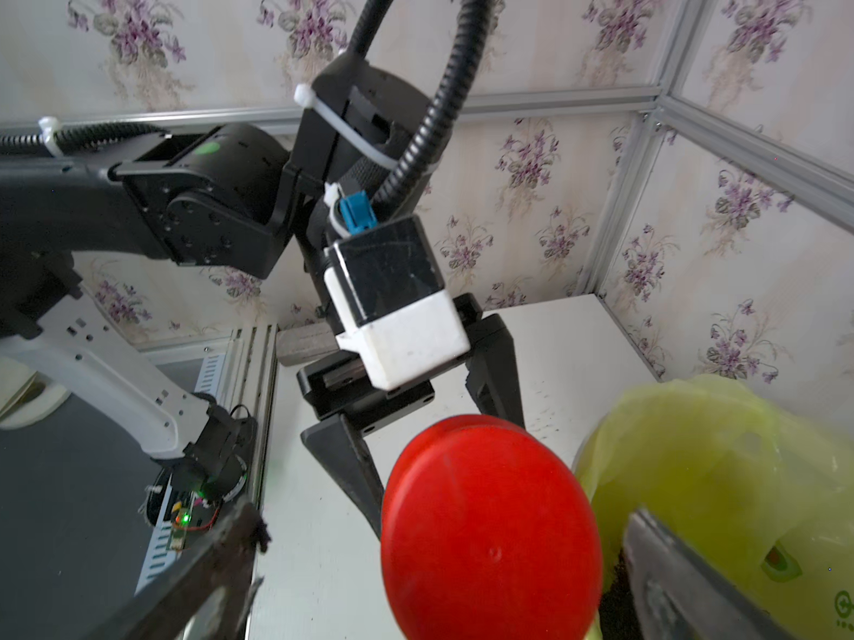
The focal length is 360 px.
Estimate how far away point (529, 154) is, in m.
0.653
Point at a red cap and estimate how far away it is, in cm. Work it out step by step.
Pixel: (489, 551)
Endpoints: (382, 532), (597, 532)
Apparent size = 597 - 382 = 215 px
Real size ~ 6.4 cm
Depth = focal length * real size / apparent size = 360 * 6.4 / 215 = 10.7 cm
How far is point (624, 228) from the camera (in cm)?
76.0
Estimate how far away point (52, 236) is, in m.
0.212
